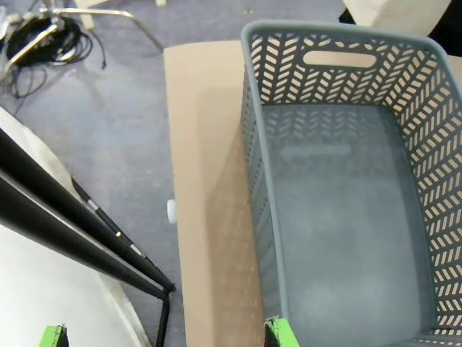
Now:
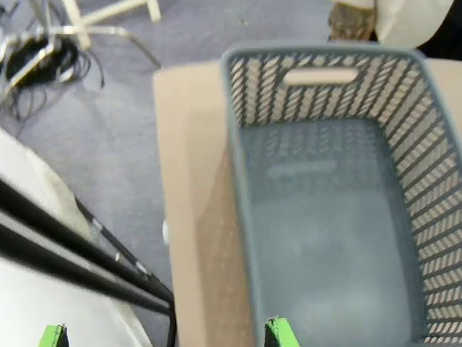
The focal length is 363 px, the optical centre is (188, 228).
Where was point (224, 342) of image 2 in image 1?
[232, 326]
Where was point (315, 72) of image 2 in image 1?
[334, 54]
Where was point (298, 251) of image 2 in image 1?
[310, 235]
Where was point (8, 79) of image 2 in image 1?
[8, 57]
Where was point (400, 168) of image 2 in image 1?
[415, 157]
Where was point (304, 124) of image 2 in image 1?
[319, 106]
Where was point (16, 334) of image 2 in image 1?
[8, 314]
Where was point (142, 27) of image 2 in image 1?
[147, 11]
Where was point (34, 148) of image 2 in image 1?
[31, 126]
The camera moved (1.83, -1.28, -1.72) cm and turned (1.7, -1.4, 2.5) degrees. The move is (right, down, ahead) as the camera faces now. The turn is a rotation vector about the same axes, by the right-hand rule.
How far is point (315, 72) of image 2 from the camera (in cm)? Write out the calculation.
Same point in image 1: (334, 54)
Lens distortion: too large to triangulate
Estimated depth ≈ 34.1 cm
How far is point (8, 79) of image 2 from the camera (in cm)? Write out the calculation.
Same point in image 1: (8, 57)
Lens distortion: too large to triangulate
Estimated depth ≈ 156.8 cm
